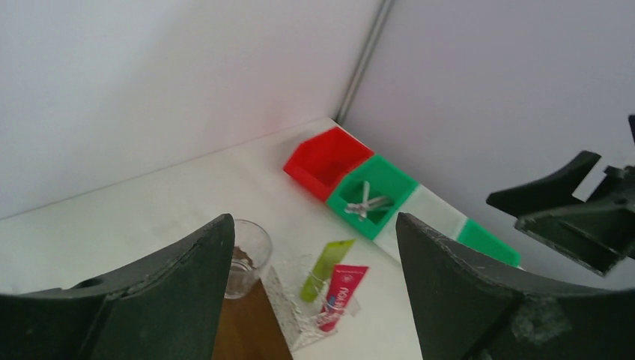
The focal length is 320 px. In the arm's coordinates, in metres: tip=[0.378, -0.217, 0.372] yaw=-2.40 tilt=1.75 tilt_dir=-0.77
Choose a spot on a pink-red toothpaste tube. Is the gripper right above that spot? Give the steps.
Pink-red toothpaste tube: at (349, 274)
Going straight down, the gripper lands: below the picture
Gap right in the picture: about 0.107 m
Gap up in the picture: about 0.134 m
Picture right, in the arm's axes = (cos(yaw), sin(yaw)) = (cos(-2.40), sin(-2.40)) = (-0.737, -0.675)
Picture up, in the arm's axes = (-sin(yaw), cos(yaw)) = (0.675, -0.737)
Move = gap right * picture right + gap up * picture up = 0.107 * (-0.737, -0.675) + 0.134 * (0.675, -0.737) = (0.012, -0.171) m
Target = tip + move = (0.378, -0.217) + (0.012, -0.171) = (0.390, -0.388) m
Distance to move = sqrt(0.012^2 + (-0.171)^2) = 0.171 m
Lined up (within 0.02 m)? 0.171 >= 0.02, so no
